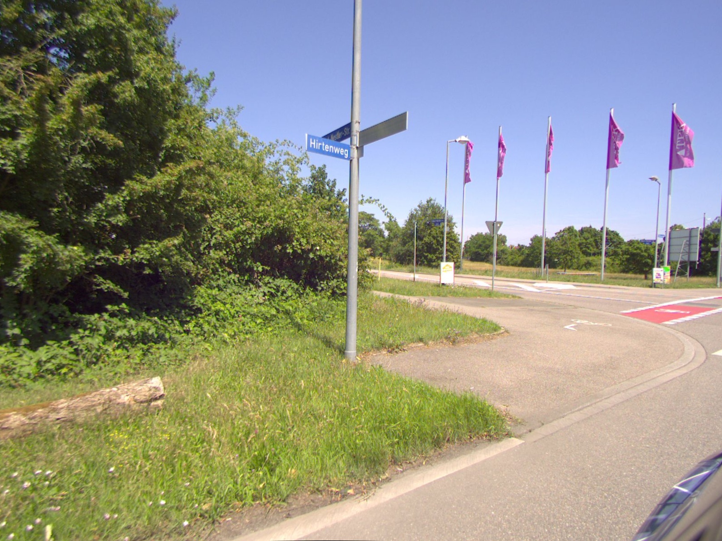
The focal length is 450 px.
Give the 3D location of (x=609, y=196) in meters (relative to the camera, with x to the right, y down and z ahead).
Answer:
(17.70, -5.14, 33.49)

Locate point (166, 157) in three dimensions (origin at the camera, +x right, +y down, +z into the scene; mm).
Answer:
(-3712, -2072, 8269)

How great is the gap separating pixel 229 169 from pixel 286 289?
4.42 m

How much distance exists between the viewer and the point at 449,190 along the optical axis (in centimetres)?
2043

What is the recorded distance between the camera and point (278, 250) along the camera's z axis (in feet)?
36.9

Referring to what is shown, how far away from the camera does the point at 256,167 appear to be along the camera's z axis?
484 inches

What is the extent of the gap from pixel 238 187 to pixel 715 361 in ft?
35.0

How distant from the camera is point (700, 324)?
11.9m

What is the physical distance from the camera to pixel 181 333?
7.76 m

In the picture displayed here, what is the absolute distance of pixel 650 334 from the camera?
9828 mm

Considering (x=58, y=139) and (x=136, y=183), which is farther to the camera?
(x=136, y=183)

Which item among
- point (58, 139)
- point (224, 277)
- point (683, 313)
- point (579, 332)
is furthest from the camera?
point (683, 313)

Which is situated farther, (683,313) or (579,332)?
(683,313)

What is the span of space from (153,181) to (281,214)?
4789 millimetres

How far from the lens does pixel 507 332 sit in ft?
29.1

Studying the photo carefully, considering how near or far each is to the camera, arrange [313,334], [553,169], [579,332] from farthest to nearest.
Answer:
1. [553,169]
2. [579,332]
3. [313,334]

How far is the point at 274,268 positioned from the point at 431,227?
69.4m

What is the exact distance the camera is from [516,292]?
68.5 feet

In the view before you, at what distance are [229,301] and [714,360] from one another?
28.5 feet

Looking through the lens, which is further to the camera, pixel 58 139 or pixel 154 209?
pixel 154 209

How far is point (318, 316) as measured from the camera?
30.2 feet

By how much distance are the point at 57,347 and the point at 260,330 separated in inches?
127

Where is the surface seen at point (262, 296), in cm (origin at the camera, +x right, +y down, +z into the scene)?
(-247, 62, 1103)
